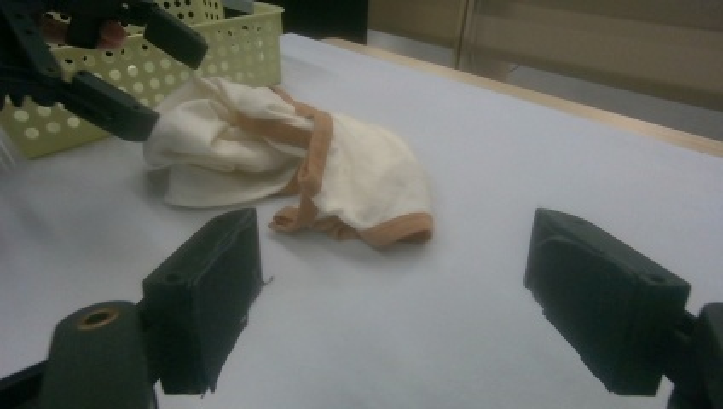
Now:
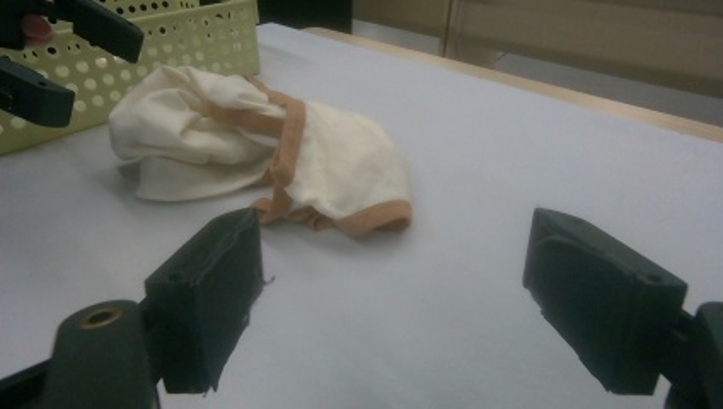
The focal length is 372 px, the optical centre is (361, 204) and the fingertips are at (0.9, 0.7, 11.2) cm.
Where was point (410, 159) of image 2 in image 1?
[429, 171]
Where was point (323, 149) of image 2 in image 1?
[348, 160]
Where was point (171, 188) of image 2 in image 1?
[198, 194]
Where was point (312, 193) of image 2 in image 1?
[338, 203]
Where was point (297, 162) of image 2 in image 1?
[324, 173]
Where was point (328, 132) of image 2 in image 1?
[353, 144]
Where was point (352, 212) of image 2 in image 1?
[376, 223]
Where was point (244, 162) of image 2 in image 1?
[270, 171]
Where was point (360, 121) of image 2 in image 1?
[383, 134]
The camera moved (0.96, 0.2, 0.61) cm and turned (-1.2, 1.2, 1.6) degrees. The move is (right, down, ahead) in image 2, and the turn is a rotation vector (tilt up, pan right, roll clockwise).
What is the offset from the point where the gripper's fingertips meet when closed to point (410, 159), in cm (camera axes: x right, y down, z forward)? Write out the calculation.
Match in image 1: (429, 171)
Lens distortion: small, but the point shifts too little to triangulate reliably
Estimated depth ≈ 29.6 cm
Right of the camera = (x − centre x) × depth / focal length = (410 − 361) × 29.6 / 372 = 3.9 cm
Down from the camera = (y − centre y) × depth / focal length = (159 − 204) × 29.6 / 372 = -3.6 cm
From the fingertips = (right, down, depth) − fingertips = (3.9, -3.6, 29.6) − (0.9, 0.7, 11.2) = (3.0, -4.3, 18.4) cm
Between the fingers? no
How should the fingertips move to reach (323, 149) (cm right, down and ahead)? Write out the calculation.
Match in image 1: (348, 160)
Lens distortion: small
Without the rotation = (348, 160) rotated by (1.2, -1.2, -1.6) degrees = (339, 153)
Parallax in x = 339 − 323 = 16 px
Pixels from centre = 339 − 361 = -22 px
Depth = (focal length × move right − pixels from centre × move ahead) / parallax = (372 × 0.96 − (-22) × 0.61) / 16 = (357.12 − (-13.42)) / 16 = 370.54 / 16 = 23.2 cm
Right of the camera = (x − centre x) × depth / focal length = (323 − 361) × 23.2 / 372 = -2.4 cm
Down from the camera = (y − centre y) × depth / focal length = (149 − 204) × 23.2 / 372 = -3.4 cm
From the fingertips = (right, down, depth) − fingertips = (-2.4, -3.4, 23.2) − (0.9, 0.7, 11.2) = (-3.3, -4.1, 12.0) cm
Between the fingers? no
